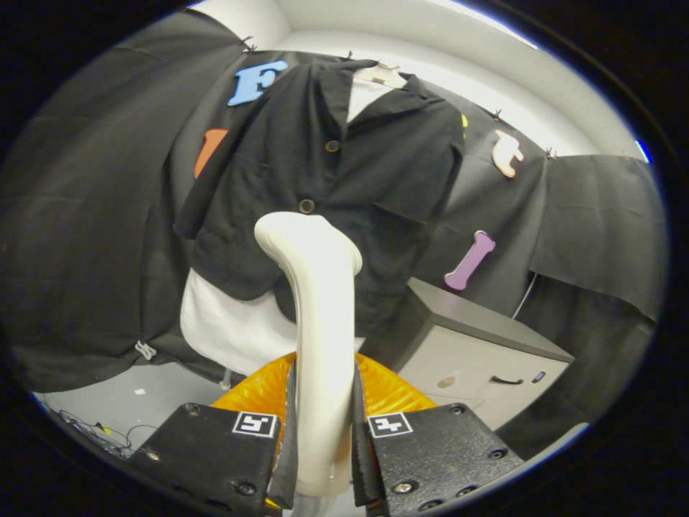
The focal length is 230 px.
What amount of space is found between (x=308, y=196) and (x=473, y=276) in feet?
2.88

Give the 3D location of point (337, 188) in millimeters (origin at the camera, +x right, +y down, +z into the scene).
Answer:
(-9, -122, 344)

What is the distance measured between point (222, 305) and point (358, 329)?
229 mm

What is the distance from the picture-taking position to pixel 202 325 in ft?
1.11

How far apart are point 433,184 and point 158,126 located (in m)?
0.99

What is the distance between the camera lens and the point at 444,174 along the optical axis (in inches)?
14.45

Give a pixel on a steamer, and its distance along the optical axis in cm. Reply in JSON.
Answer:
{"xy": [319, 316], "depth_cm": 11.7}

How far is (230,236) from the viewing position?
336mm

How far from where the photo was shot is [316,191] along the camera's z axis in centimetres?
33.9

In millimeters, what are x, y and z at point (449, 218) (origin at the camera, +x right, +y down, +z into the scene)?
(415, -182, 851)

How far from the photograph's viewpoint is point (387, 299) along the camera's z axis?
382 mm

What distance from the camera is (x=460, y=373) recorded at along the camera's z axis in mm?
305

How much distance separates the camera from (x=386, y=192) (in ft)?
1.16

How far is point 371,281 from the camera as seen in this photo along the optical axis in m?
0.36

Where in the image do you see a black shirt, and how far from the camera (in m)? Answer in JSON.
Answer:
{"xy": [329, 187], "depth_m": 0.341}

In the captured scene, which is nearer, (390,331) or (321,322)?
(321,322)

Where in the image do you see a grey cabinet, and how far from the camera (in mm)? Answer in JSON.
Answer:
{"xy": [480, 345], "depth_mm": 298}

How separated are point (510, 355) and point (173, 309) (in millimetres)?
1320

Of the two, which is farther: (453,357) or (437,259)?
(437,259)

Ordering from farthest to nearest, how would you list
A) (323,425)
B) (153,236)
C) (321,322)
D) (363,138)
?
(153,236) → (363,138) → (321,322) → (323,425)
